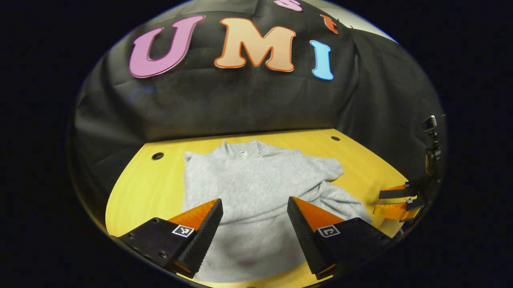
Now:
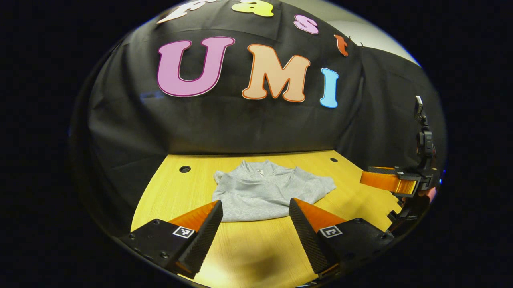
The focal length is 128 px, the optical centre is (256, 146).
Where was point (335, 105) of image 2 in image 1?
[330, 77]
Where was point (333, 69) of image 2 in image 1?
[323, 42]
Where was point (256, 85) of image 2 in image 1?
[231, 54]
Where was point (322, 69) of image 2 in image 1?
[311, 41]
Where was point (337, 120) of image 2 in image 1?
[334, 94]
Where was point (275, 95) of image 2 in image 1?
[256, 63]
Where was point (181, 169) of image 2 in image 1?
[154, 157]
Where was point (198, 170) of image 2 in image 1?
[172, 156]
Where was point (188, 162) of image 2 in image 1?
[163, 148]
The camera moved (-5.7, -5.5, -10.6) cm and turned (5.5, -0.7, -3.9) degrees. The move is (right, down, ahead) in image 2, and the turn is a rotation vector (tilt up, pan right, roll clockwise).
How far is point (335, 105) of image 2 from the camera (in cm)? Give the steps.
Same point in image 1: (330, 77)
Lens distortion: too large to triangulate
Estimated depth ≈ 64.8 cm
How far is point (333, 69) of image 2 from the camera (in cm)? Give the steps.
Same point in image 1: (323, 42)
Lens distortion: too large to triangulate
Estimated depth ≈ 52.2 cm
